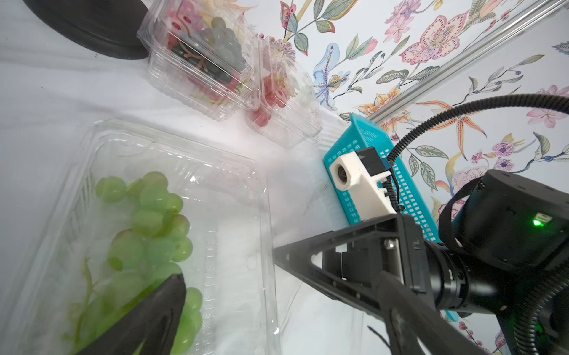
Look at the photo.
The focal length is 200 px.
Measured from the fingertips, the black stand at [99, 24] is 27.8 cm away.
